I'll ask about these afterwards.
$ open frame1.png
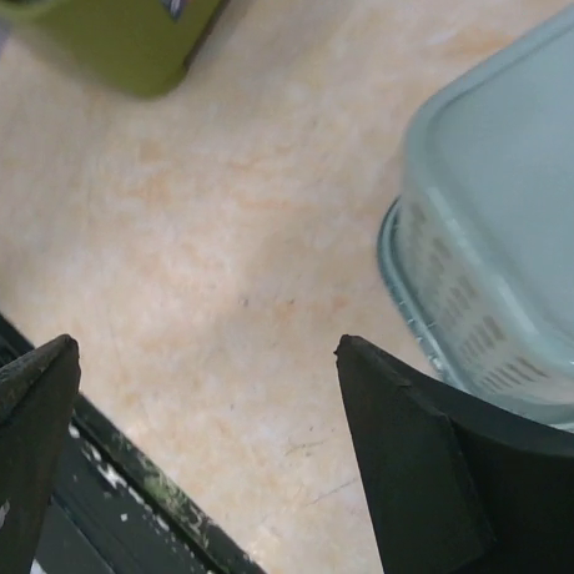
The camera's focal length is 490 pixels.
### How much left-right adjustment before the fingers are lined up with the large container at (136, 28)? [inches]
2.9 inches to the left.

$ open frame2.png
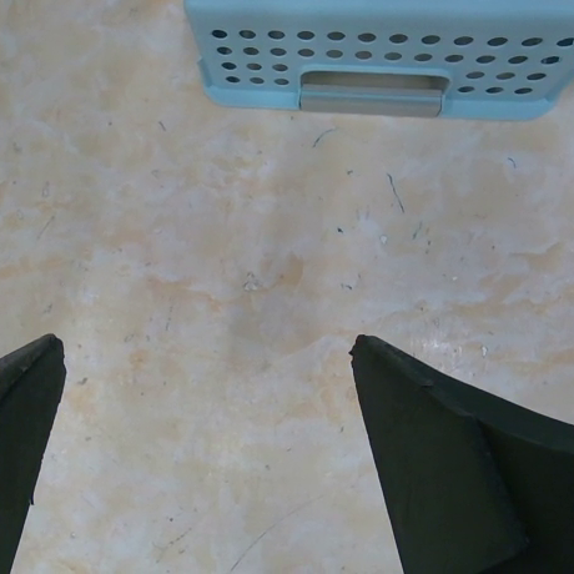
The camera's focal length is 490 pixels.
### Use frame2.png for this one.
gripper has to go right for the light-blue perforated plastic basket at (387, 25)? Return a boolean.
True

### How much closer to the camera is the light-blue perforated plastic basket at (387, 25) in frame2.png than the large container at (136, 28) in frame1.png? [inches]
8.4 inches.

